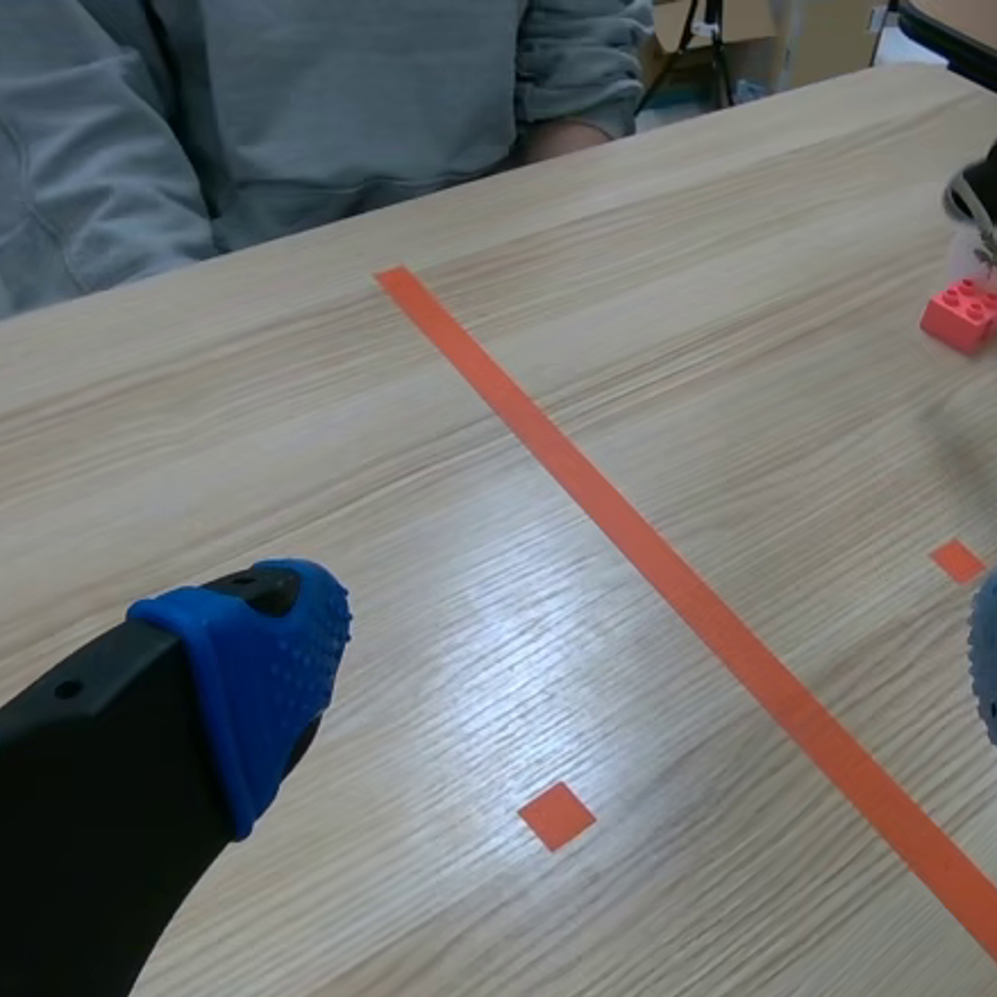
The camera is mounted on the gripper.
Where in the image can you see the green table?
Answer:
I don't see the green table anywhere in the frame.
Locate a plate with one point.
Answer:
I can't answer that: there isn't a plate in the photo.
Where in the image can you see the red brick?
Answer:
961,312
